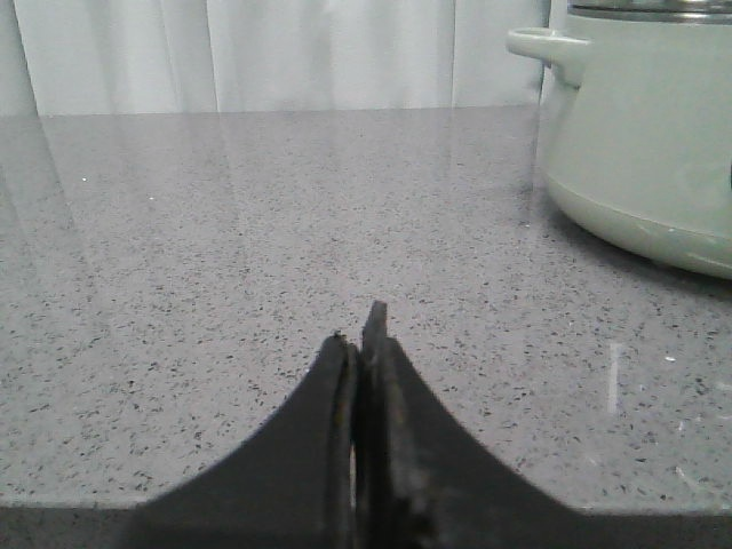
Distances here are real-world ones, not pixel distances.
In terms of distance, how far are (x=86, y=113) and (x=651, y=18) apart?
74.9 cm

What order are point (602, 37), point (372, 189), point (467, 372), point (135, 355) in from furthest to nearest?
point (372, 189)
point (602, 37)
point (135, 355)
point (467, 372)

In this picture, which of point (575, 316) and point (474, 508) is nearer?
point (474, 508)

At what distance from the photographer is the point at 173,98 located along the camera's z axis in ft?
2.524

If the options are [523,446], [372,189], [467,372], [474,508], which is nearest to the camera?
[474,508]

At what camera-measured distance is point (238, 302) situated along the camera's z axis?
30.6 centimetres

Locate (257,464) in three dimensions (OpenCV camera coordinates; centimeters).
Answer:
(-1.3, 2.6, 6.8)

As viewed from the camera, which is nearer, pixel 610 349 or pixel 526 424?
pixel 526 424

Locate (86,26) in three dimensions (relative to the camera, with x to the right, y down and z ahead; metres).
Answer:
(-0.362, -0.287, 0.729)

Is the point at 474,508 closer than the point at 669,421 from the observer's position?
Yes

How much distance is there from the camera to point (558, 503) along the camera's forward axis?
0.210ft

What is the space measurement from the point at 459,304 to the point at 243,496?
0.242 meters

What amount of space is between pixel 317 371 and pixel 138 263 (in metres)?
0.286

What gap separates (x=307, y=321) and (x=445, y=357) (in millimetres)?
74

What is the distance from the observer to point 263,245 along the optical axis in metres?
0.374

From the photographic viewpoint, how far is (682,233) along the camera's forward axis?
284 millimetres

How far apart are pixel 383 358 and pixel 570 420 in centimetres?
13.5

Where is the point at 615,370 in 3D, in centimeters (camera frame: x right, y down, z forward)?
(10.6, 5.1, 24.0)

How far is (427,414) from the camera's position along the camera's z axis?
8.7 cm

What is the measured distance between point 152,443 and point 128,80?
678 millimetres

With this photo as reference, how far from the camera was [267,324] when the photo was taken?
285 mm

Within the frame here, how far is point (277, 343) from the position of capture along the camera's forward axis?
0.883 feet

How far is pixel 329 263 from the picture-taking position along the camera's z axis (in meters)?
0.345
